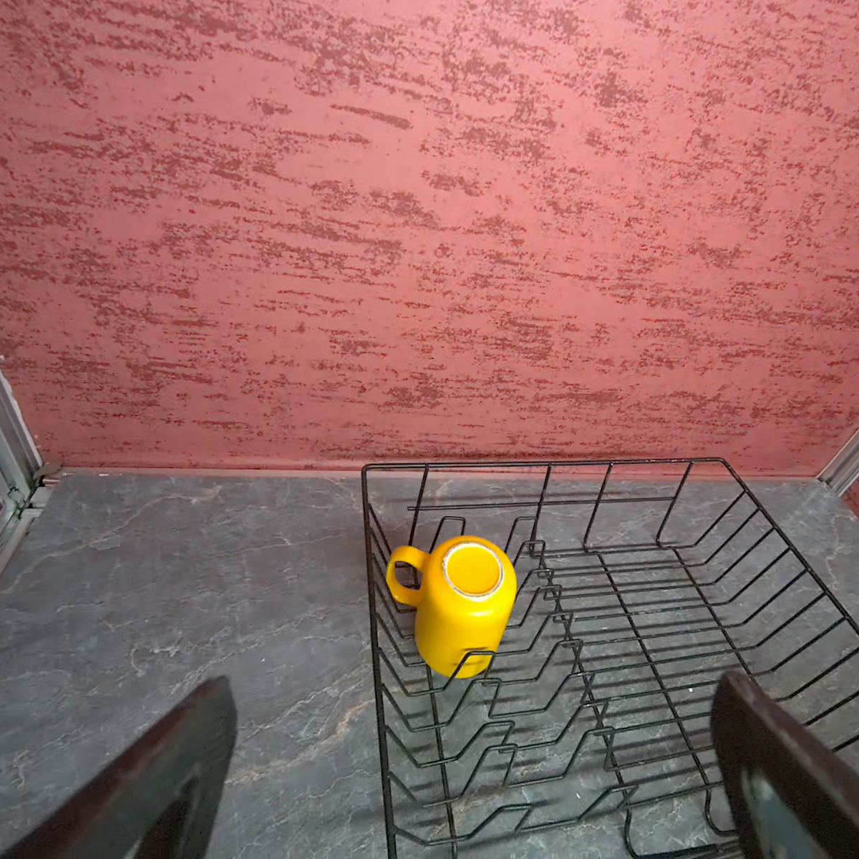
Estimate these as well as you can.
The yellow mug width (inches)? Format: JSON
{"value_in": 3.6}

